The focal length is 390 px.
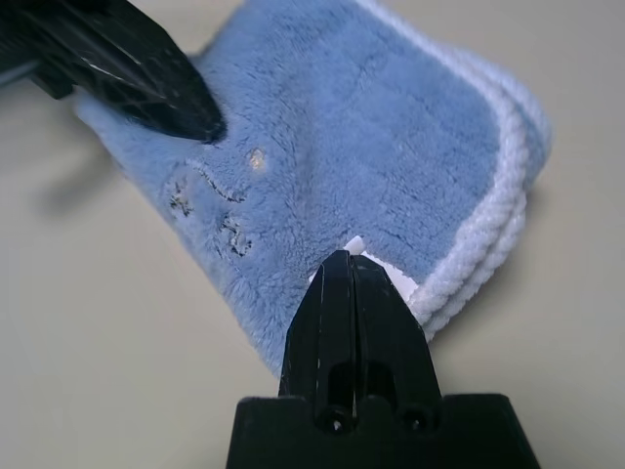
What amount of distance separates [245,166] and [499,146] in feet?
0.303

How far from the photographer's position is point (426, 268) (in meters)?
0.127

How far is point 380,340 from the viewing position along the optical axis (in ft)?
0.275

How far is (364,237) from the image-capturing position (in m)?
0.135

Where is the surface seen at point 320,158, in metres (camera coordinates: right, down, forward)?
(0.006, -0.030, 0.151)

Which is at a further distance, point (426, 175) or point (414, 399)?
point (426, 175)

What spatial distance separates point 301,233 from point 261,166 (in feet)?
0.103

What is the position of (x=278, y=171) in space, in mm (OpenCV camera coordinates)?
(-11, -25, 146)

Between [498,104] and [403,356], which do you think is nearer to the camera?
[403,356]

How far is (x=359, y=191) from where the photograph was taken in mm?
143

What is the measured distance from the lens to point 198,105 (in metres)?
0.159

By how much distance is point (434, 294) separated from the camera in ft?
0.397

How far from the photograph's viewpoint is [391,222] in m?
0.135

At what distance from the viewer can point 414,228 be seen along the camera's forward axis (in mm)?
133

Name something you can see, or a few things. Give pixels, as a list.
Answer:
- small white label (398, 279)

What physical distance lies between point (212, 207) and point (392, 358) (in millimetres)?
89

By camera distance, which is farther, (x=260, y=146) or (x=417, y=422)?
(x=260, y=146)

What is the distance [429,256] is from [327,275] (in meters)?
0.042
